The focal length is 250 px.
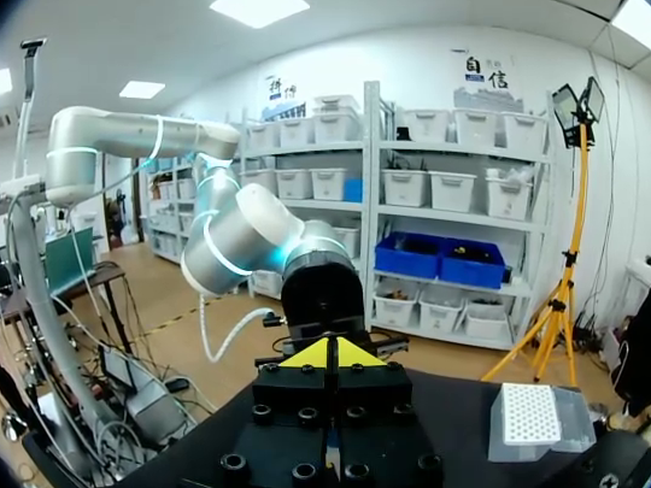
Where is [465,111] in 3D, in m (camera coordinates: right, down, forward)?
(0.832, -0.803, 1.206)

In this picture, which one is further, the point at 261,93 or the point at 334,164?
the point at 261,93

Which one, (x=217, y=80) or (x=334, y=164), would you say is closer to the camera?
(x=334, y=164)

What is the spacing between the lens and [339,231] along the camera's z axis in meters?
1.804

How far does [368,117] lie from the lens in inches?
58.01

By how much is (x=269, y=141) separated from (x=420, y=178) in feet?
4.057

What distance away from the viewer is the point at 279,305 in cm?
225.5

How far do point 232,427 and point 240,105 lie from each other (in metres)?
3.197

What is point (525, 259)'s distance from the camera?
5.030ft

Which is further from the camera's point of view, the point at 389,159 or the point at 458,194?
the point at 389,159

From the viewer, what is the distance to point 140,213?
445.9 cm

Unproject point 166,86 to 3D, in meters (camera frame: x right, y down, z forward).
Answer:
(-2.355, -2.332, 2.668)

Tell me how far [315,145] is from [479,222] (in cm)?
121.4

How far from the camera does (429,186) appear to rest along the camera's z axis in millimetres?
1531

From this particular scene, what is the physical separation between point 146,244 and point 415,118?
5470mm

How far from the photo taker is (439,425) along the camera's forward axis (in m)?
0.307

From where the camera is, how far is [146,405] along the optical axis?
0.671 meters
